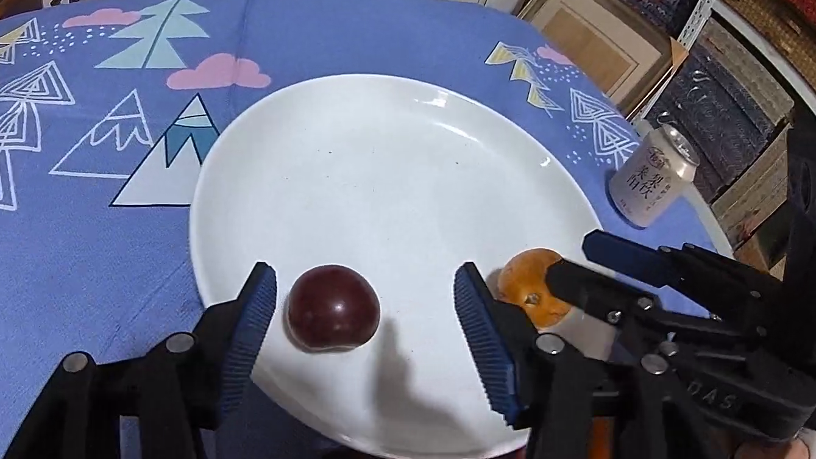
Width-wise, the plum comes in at 1.6 inches.
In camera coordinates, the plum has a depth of 5.6 inches.
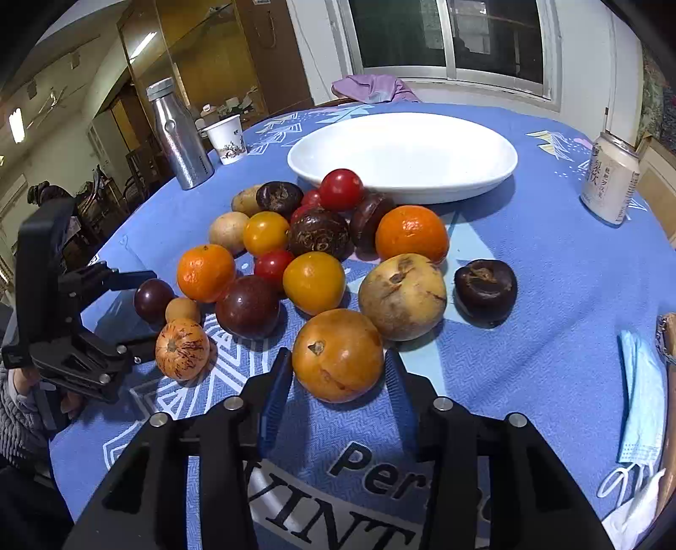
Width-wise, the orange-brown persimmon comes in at 1.6 inches.
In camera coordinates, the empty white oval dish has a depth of 11.3 inches.
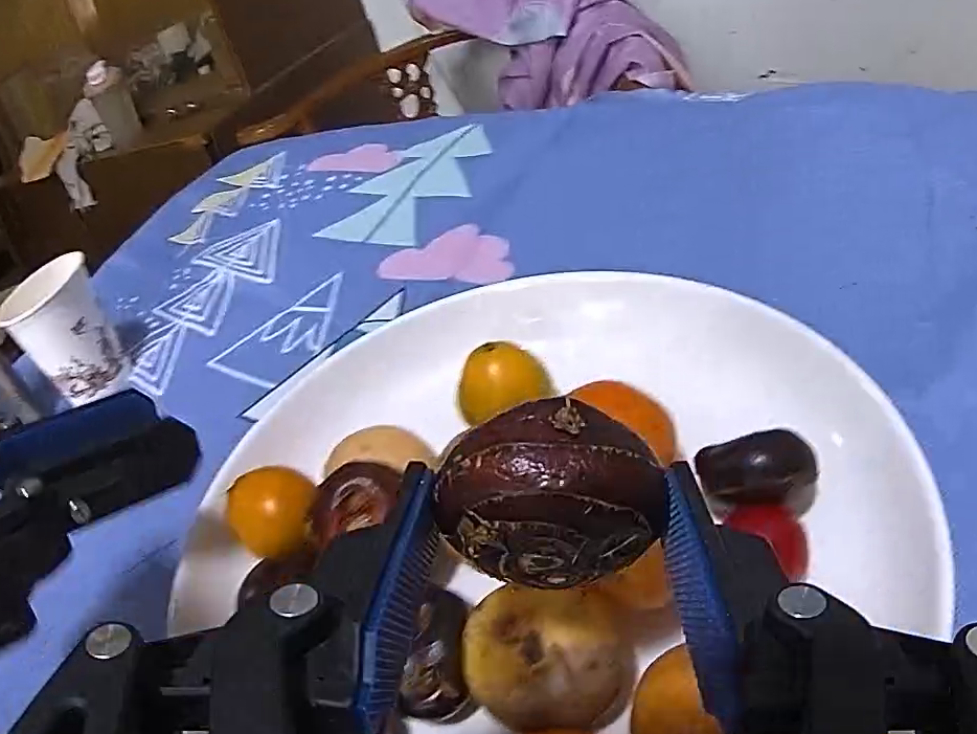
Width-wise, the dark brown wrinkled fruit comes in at 1.6 inches.
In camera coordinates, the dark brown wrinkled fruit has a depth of 4.1 inches.
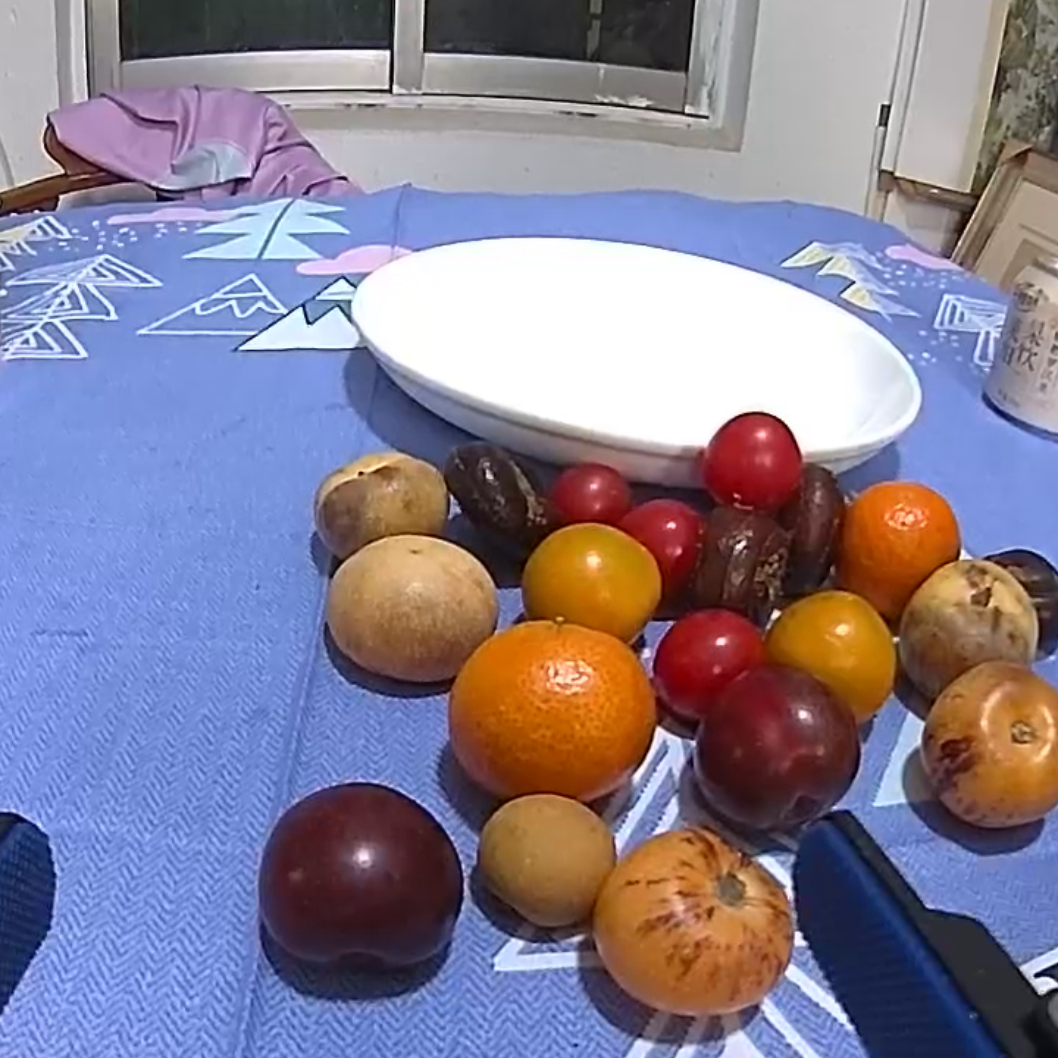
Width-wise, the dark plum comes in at 1.5 inches.
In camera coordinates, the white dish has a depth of 16.7 inches.
